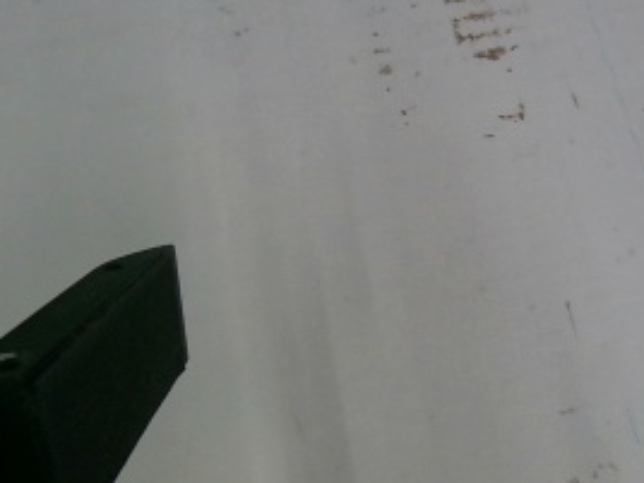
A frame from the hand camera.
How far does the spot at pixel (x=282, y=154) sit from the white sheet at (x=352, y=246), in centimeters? approx 4.9 centimeters
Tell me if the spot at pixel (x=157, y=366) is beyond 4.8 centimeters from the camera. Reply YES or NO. YES
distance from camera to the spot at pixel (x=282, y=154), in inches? Its depth is about 8.9 inches.
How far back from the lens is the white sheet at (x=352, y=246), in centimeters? That's 21.9 centimeters.
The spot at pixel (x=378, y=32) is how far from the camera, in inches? The camera is 9.5 inches from the spot at pixel (x=378, y=32).
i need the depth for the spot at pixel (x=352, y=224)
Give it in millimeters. About 221 millimeters.
